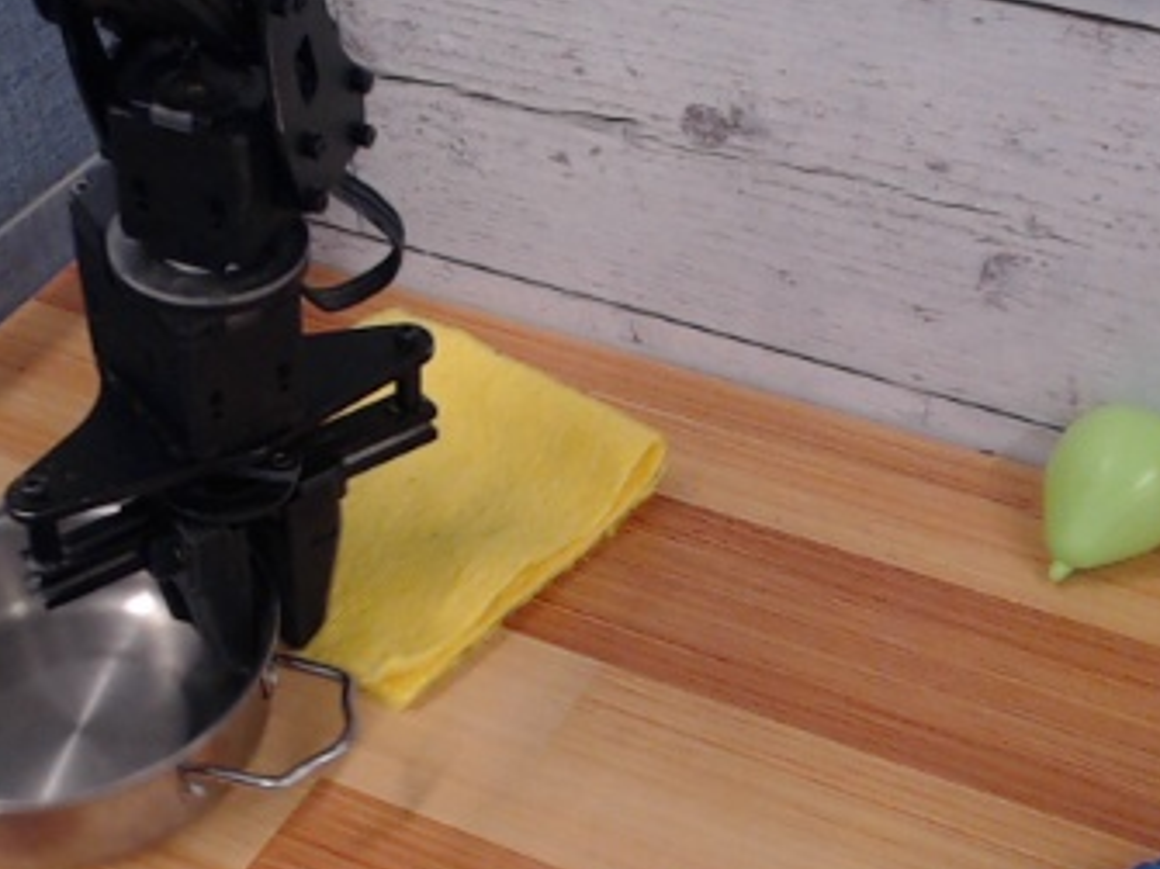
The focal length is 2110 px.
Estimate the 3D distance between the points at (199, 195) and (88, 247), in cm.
4.6
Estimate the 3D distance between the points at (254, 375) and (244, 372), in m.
0.003
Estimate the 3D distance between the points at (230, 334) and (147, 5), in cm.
8.1
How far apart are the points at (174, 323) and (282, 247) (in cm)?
2.6
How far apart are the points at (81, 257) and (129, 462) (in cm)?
4.4
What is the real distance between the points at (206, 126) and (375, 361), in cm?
8.8
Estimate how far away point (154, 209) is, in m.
0.406
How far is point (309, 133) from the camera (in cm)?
39.9
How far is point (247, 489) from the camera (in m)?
0.465
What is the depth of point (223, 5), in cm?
35.9
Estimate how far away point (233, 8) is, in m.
0.364
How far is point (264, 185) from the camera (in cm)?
40.4
